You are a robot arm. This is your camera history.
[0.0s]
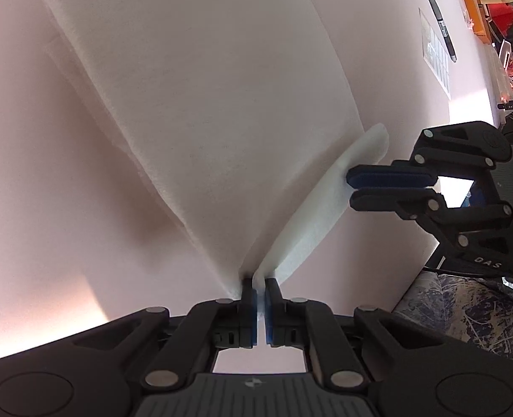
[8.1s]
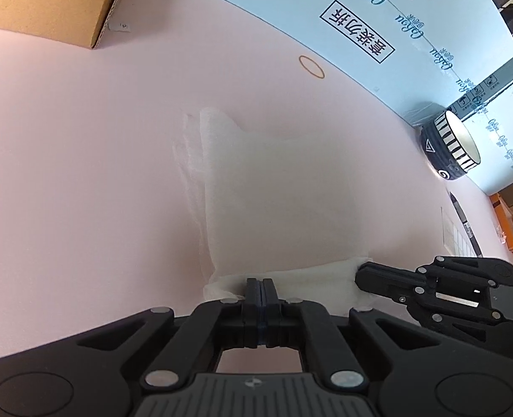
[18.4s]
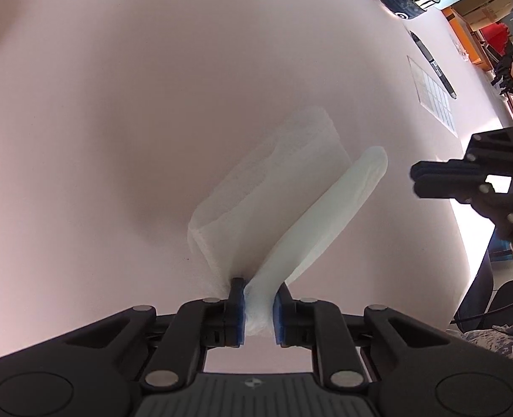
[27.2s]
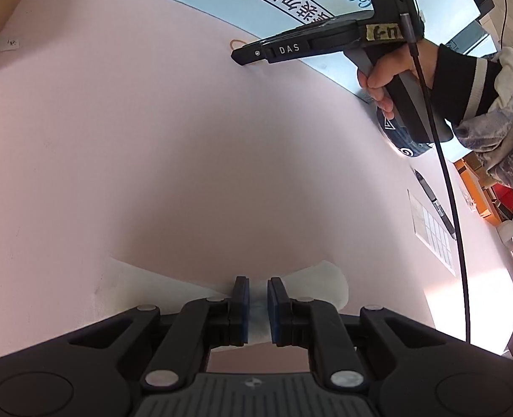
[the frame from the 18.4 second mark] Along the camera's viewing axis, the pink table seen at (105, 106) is 14.3cm out.
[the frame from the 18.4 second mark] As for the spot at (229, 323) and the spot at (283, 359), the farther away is the spot at (283, 359).
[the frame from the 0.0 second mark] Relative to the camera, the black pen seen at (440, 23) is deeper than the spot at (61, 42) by 29.3cm.
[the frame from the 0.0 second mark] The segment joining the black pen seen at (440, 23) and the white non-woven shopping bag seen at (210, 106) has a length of 47.7cm.
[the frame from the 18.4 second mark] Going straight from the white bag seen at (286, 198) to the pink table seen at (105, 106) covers 11.4cm.
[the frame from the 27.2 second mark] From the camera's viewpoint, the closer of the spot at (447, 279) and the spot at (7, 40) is the spot at (7, 40).
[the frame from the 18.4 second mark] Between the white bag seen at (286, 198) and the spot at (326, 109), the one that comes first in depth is the white bag seen at (286, 198).
